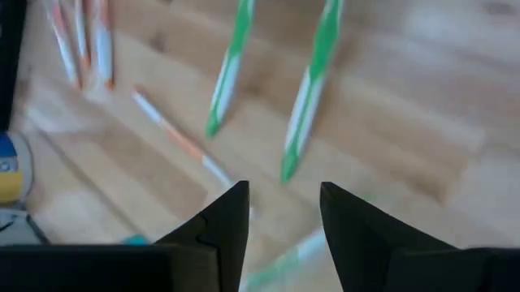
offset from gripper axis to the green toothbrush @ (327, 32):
Right: 1.3 inches, up: 2.6 inches
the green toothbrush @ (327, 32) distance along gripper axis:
3.4 inches
